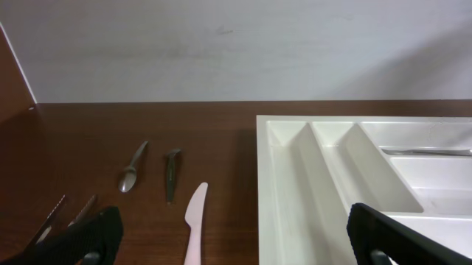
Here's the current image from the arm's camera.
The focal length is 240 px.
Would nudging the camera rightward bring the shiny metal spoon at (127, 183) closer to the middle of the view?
no
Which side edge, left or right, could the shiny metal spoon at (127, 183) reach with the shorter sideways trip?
left
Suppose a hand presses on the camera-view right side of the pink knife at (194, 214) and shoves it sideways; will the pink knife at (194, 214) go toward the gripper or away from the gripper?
away from the gripper
